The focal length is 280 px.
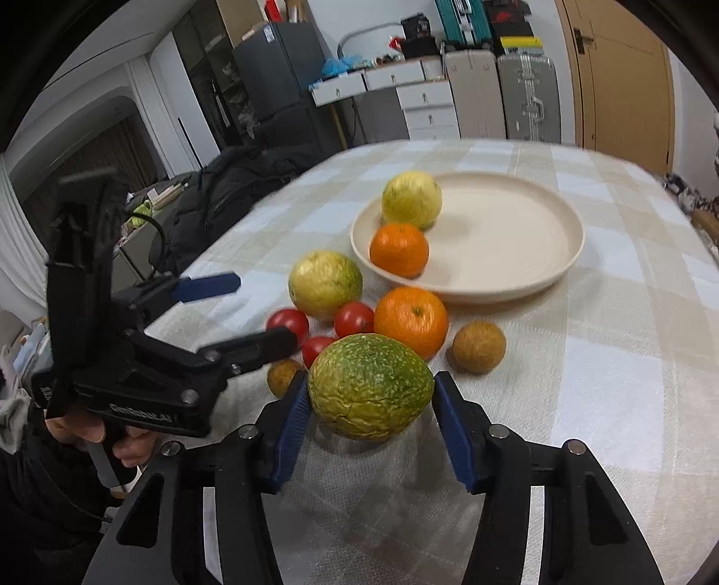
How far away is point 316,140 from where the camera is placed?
1.849 metres

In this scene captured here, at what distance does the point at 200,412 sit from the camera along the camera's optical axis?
0.086 meters

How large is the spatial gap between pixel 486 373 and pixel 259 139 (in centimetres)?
272.8

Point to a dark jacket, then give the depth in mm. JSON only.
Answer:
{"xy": [234, 189], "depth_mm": 671}

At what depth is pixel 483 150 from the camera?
402mm

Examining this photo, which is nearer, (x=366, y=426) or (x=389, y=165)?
(x=366, y=426)

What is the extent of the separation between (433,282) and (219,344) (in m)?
0.146

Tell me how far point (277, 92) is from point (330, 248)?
2.256m

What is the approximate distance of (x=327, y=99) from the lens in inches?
61.69

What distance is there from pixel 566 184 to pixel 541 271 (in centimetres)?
20.7

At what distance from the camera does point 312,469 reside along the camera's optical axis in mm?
123

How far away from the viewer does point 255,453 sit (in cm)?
6.8

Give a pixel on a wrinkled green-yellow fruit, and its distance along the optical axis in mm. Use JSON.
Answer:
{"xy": [370, 385], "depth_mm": 95}

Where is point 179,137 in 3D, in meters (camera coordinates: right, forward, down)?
(-2.350, 2.239, -2.114)

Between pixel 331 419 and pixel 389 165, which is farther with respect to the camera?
pixel 389 165

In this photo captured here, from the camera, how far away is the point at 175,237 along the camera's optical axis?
61.6cm

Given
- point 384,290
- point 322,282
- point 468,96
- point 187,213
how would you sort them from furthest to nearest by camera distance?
1. point 468,96
2. point 187,213
3. point 384,290
4. point 322,282

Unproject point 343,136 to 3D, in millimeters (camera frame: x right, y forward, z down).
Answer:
(-248, 2017, -1501)

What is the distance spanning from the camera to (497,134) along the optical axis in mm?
1351
